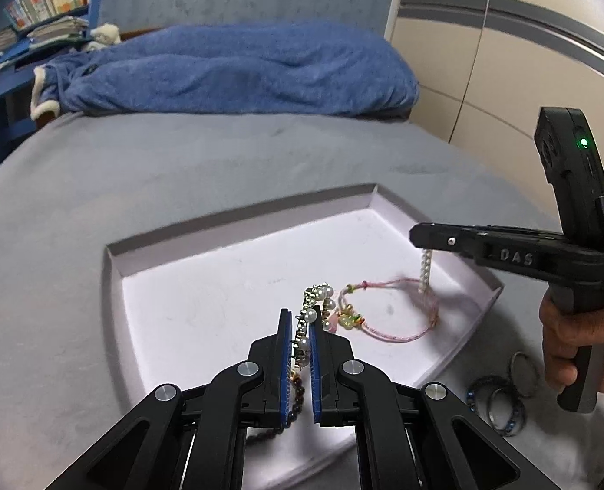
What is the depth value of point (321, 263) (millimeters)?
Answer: 239
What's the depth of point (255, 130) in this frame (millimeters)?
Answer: 537
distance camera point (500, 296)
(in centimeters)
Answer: 24.2
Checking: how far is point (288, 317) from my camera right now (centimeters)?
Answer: 11.1
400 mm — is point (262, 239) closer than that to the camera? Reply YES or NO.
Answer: YES.
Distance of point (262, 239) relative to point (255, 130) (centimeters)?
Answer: 38.0
